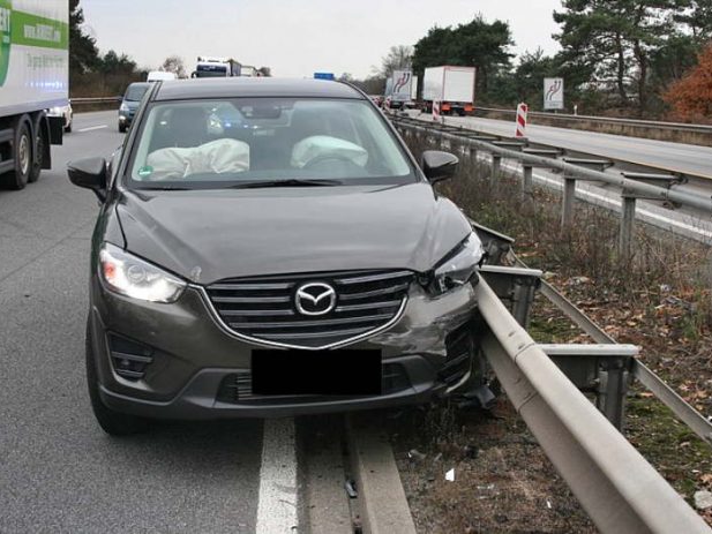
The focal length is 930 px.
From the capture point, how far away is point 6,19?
42.5ft

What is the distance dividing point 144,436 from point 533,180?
7209mm

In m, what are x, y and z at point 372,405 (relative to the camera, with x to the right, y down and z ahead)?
(0.07, 0.59, 3.93)

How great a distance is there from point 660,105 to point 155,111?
215ft

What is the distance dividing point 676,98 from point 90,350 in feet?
191

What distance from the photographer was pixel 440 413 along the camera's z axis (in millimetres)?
4360

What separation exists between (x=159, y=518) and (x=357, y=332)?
1082 mm

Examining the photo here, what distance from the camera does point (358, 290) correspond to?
3.89 meters

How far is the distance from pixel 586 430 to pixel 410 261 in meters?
1.43

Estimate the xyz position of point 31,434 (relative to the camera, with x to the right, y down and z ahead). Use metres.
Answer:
(-1.58, 0.82, 4.54)

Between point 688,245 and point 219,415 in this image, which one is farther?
point 688,245

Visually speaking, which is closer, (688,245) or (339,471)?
(339,471)

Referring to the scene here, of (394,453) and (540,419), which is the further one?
(394,453)

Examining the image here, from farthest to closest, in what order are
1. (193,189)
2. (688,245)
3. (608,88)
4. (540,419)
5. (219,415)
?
1. (608,88)
2. (688,245)
3. (193,189)
4. (219,415)
5. (540,419)

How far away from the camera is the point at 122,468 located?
418 centimetres

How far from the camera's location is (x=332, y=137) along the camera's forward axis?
5638 millimetres

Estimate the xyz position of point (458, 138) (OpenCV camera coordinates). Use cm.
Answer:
(145, -181, 1311)

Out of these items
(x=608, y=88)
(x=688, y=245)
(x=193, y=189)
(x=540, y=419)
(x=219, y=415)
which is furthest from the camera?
(x=608, y=88)

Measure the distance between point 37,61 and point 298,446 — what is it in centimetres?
1242

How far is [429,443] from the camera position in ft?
13.9

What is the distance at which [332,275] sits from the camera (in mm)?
3851

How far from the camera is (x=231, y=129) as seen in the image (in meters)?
5.56

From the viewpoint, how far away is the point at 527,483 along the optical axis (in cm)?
376
